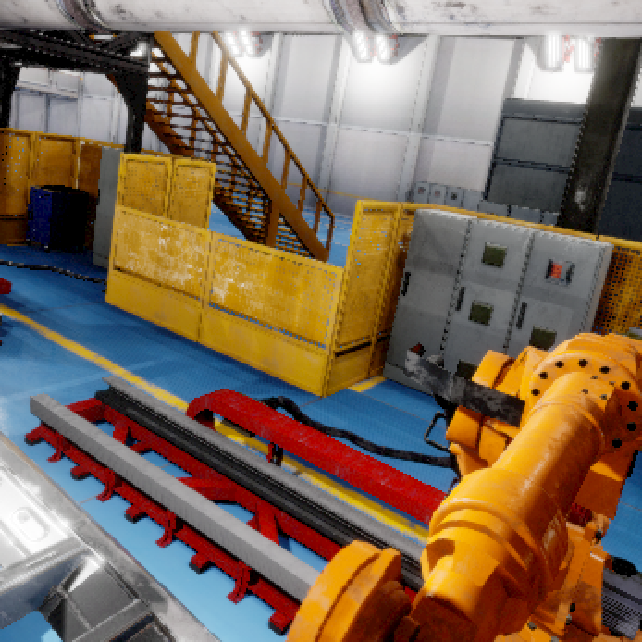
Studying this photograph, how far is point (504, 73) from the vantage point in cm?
2253

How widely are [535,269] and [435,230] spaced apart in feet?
3.97

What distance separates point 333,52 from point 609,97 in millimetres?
21355

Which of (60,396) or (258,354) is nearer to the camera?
(60,396)

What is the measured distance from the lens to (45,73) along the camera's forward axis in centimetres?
3443

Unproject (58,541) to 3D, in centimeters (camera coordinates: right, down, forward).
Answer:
(-54, 44, 120)

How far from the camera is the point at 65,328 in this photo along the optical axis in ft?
24.4

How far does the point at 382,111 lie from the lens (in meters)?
25.4

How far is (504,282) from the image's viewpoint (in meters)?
6.79

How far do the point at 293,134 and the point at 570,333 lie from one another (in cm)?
2381

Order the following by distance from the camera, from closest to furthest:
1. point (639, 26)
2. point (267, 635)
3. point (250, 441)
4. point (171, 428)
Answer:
point (639, 26) < point (267, 635) < point (171, 428) < point (250, 441)

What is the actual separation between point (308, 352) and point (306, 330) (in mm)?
256

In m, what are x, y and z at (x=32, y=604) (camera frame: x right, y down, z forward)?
(-0.53, 0.51, 1.08)

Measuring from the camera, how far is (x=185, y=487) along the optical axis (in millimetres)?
3994

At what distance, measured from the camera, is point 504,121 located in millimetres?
13589

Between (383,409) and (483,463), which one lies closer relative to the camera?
(483,463)

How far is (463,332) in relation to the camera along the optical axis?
7142 mm

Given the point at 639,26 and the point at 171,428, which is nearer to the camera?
the point at 639,26

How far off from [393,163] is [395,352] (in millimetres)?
19404

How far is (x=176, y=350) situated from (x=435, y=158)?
1963 centimetres

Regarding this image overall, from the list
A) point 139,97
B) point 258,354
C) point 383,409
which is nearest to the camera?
point 383,409

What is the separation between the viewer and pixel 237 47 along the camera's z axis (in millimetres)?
28489

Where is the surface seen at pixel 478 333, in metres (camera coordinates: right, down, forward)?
(1.78, 0.11, 7.05)
